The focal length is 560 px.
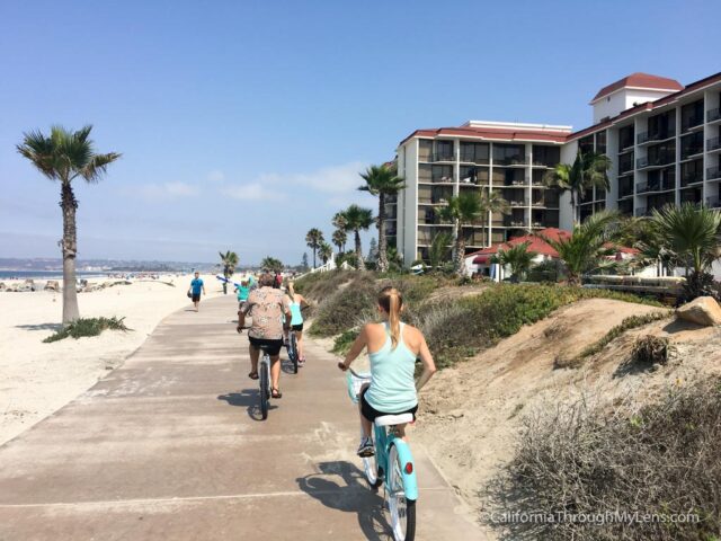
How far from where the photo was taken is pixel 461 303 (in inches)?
419

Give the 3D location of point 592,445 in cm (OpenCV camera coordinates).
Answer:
(161, 122, 390)

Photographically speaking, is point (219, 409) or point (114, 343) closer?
point (219, 409)

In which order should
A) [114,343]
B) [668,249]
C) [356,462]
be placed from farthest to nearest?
[114,343] → [668,249] → [356,462]

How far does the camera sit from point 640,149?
50.5 meters

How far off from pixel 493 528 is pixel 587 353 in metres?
2.88

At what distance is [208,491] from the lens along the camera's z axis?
477cm

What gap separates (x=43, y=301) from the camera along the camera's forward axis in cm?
4344

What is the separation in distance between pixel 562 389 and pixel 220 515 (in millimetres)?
3550

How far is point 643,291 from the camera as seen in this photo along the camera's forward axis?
13.0m

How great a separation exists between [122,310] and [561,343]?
931 inches

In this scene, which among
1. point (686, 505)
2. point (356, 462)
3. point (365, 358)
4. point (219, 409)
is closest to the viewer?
point (686, 505)

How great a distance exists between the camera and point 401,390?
13.7ft

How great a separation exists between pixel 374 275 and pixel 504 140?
39.9 meters

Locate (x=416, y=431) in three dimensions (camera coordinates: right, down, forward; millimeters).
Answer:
(657, 1890, 6594)

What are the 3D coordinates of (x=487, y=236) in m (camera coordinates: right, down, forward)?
(13.81, -3.74, 61.03)

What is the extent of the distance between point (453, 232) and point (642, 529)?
179 ft

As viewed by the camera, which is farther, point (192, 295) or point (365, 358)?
point (192, 295)

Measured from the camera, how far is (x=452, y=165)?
2418 inches

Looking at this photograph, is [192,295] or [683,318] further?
[192,295]

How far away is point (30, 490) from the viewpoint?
4.76 meters

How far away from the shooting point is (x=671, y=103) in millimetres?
45844

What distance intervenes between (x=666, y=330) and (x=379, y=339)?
356 centimetres
